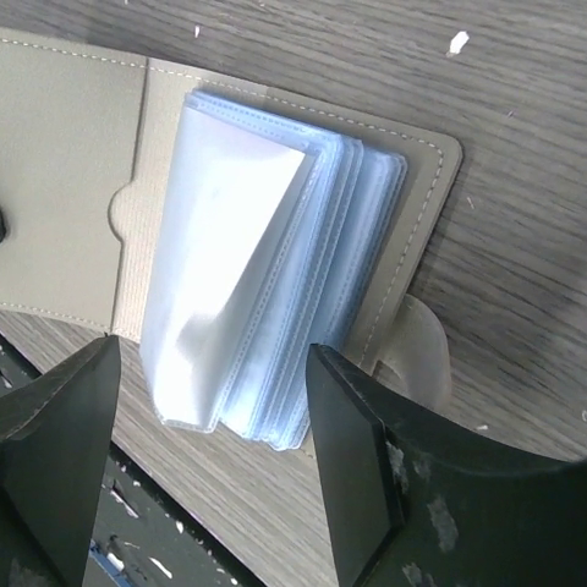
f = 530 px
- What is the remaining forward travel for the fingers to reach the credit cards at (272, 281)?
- 0.5 inches
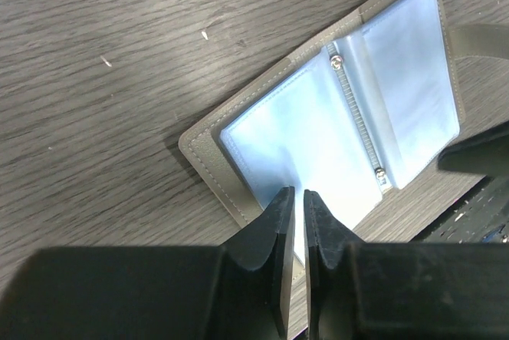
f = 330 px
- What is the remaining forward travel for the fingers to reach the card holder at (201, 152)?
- 0.2 inches
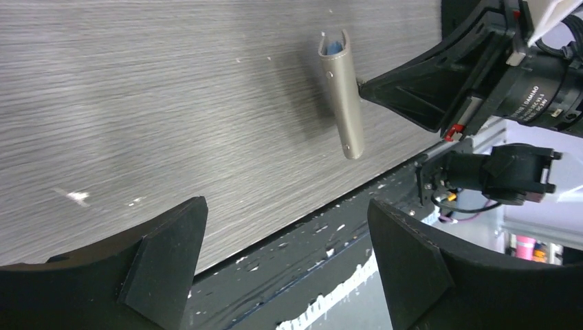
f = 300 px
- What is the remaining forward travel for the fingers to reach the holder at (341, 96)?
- 5.0 inches
